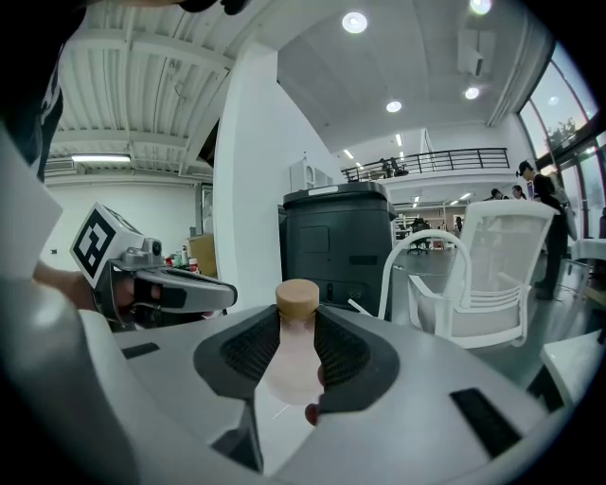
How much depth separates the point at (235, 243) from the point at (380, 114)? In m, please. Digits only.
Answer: 2.947
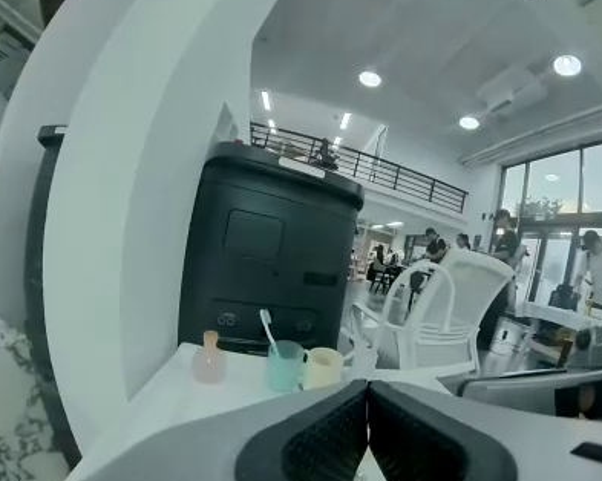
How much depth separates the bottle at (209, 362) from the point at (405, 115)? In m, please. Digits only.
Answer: 5.051
